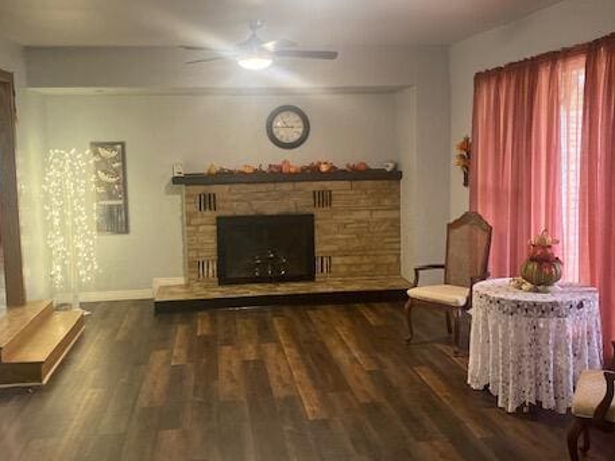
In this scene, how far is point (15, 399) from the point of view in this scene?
4.29m

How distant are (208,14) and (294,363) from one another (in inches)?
103

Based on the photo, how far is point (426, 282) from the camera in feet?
22.0

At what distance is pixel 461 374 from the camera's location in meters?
4.62

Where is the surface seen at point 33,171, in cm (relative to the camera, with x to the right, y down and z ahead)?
(-262, -56, 619)

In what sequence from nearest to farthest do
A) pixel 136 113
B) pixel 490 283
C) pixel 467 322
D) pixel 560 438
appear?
pixel 560 438 < pixel 490 283 < pixel 467 322 < pixel 136 113

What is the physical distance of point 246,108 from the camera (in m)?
7.16

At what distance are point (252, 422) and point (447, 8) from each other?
318 centimetres

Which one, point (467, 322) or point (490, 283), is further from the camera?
point (467, 322)

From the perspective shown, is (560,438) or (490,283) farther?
(490,283)

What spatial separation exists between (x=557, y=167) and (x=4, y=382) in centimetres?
408

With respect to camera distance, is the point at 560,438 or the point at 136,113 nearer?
the point at 560,438

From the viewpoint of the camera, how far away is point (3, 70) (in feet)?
17.5

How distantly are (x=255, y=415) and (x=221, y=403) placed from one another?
30 cm

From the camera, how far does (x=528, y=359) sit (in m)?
3.81

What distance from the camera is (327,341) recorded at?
545 centimetres

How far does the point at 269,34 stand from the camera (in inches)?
217

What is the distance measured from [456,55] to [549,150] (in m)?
2.18

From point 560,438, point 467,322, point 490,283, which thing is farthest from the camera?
point 467,322

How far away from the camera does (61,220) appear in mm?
6642

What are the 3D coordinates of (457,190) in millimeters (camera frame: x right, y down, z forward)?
(1497, -398, 6515)

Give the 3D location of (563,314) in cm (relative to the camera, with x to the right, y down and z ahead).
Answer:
(144, 47, 371)

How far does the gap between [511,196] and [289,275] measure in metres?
2.82
